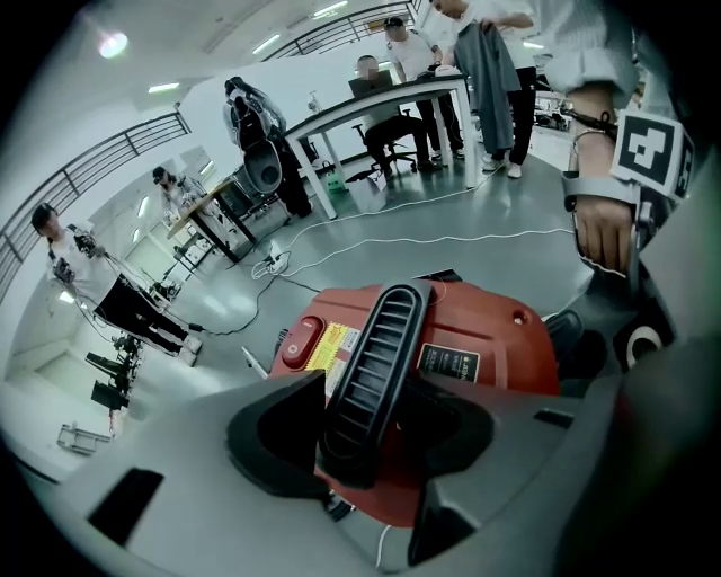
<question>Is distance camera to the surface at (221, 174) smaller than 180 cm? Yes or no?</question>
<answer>No.</answer>
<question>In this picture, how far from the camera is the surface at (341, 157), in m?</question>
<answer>3.181</answer>
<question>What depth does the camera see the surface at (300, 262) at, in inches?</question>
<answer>45.0</answer>
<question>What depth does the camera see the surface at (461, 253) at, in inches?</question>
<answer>27.1</answer>
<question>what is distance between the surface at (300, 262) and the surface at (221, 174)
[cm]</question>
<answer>462.5</answer>
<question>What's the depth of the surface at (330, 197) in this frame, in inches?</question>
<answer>73.3</answer>
